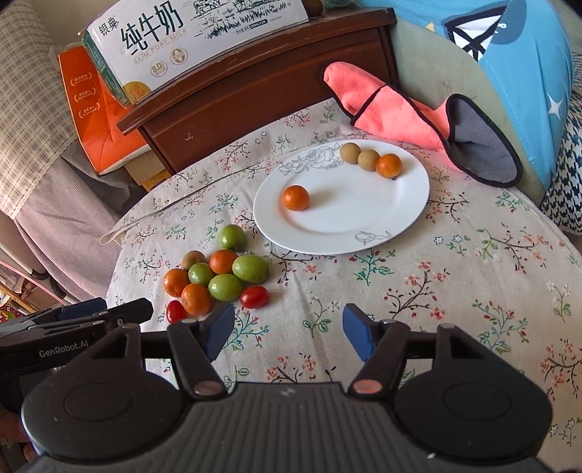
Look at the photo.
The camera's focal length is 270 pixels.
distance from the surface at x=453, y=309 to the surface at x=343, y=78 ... 13.9 in
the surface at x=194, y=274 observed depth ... 10.8 in
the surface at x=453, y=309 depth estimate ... 7.0 in
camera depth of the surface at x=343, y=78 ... 13.9 in
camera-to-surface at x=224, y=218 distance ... 13.8 in
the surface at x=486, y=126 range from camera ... 9.1 in
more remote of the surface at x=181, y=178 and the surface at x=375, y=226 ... the surface at x=181, y=178
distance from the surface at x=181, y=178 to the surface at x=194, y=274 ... 9.0 in
